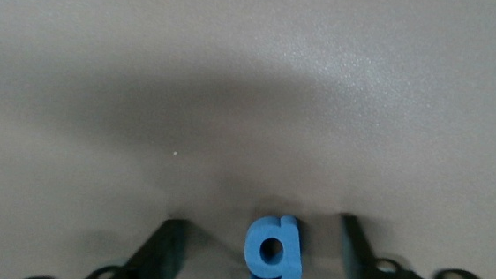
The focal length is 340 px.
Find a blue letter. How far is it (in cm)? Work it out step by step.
Pixel: (275, 271)
Edge pixels: (245, 259), (300, 255)
Apparent size = sqrt((300 - 245)^2 + (259 - 255)^2) = 55 px
Actual size: about 2.3 cm
Distance = focal length * actual size / apparent size = 340 * 2.3 / 55 = 14.2 cm
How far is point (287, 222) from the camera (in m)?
0.141
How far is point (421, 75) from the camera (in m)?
0.145
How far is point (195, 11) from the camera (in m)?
0.141
